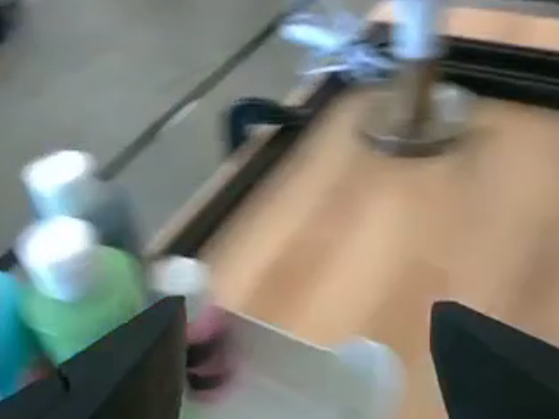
[request] The spot at (287,409) closer than 20 cm to the lens?
[reply] No.
[request] How far does the camera sit from the spot at (107,39)? Measure in centimeters. Roughly is fine.
[reply] 265 cm.
[request] Compared with the white tray at (297,402), is the spot at (62,95) farther from the camera?
[reply] Yes.
[request] How far apart, point to point, are the spot at (62,95) and the spot at (287,409)? Measure in centimeters. Roughly is fine.
[reply] 226 cm.
[request] Distance between the spot at (107,39) and the spot at (79,67) please
Measure in centimeters. Roughly is fine.
[reply] 25 cm.
